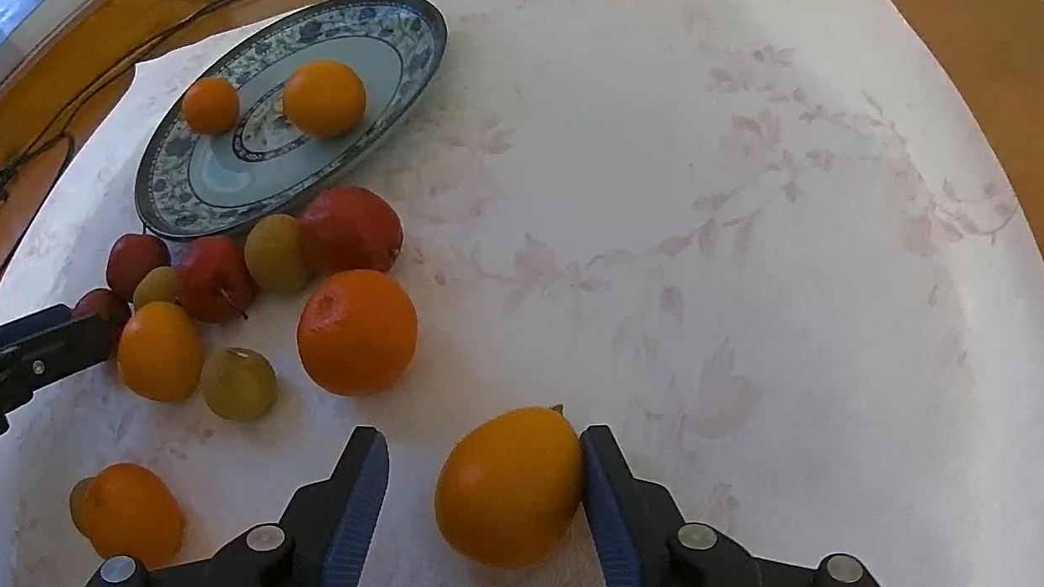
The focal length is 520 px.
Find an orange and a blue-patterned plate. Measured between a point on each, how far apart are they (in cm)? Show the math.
Orange: pixel (360, 324), depth ≈ 13.1 cm
Blue-patterned plate: pixel (198, 184), depth ≈ 22.3 cm
Difference in the image plane ≈ 12.8 cm
Depth difference = 22.3 - 13.1 = 9.2 cm
Straight-line distance = √(difference in the image plane² + depth difference²) = √(12.8² + 9.2²) = 15.8 cm
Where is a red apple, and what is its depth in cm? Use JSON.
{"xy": [216, 290], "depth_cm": 16.3}
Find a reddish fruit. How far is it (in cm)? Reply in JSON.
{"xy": [347, 230], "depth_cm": 15.2}
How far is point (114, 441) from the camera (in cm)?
16.8
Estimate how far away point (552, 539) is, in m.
0.103
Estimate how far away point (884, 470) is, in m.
0.100
